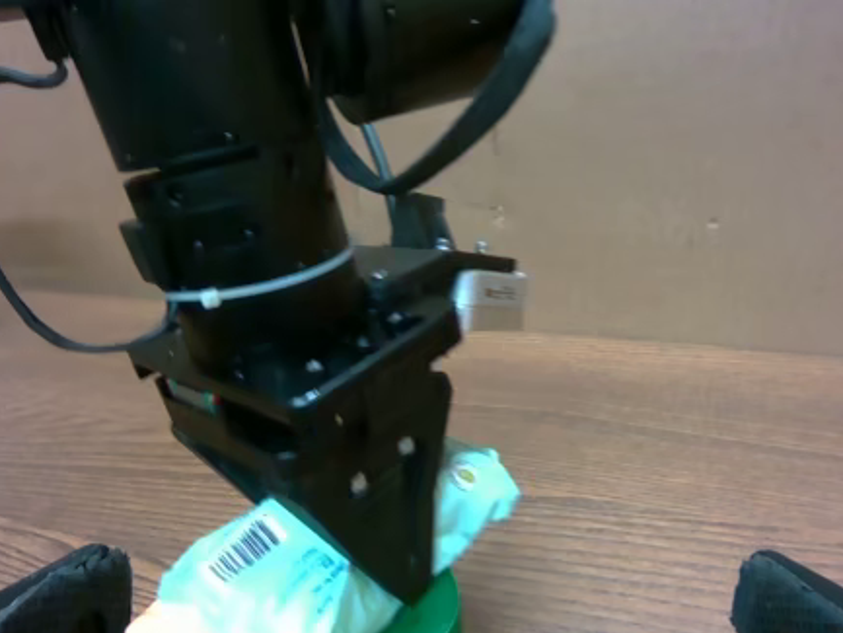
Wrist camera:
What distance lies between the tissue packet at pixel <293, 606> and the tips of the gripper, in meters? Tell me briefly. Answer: 0.110 m from the fingertips.
